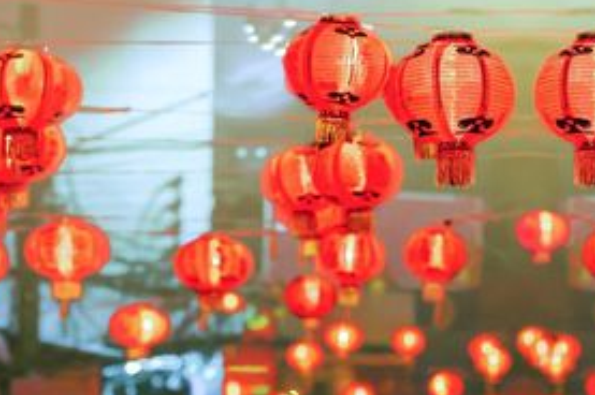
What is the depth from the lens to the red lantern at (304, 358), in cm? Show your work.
Edges: (285, 358), (324, 358)
Real size across the view ≈ 23.2 cm
Apparent size = 324 − 285 = 39 px
Focal length ≈ 2490 px
Depth = focal length × real size ÷ apparent size = 2490 × 23.2 ÷ 39 = 1481.2 cm
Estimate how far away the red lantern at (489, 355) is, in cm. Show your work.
Edges: (472, 338), (505, 375)
Real size across the view ≈ 30.5 cm
Apparent size = √((505 − 472)² + (375 − 338)²) = 50 px
Depth = focal length × real size ÷ apparent size = 2490 × 30.5 ÷ 50 = 1518.9 cm
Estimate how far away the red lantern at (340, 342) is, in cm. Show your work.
Edges: (323, 338), (363, 338)
Real size across the view ≈ 23.5 cm
Apparent size = 363 − 323 = 40 px
Depth = focal length × real size ÷ apparent size = 2490 × 23.5 ÷ 40 = 1462.9 cm
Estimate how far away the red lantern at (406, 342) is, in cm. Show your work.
Edges: (408, 325), (408, 363)
Real size across the view ≈ 23.2 cm
Apparent size = 363 − 325 = 38 px
Depth = focal length × real size ÷ apparent size = 2490 × 23.2 ÷ 38 = 1520.2 cm
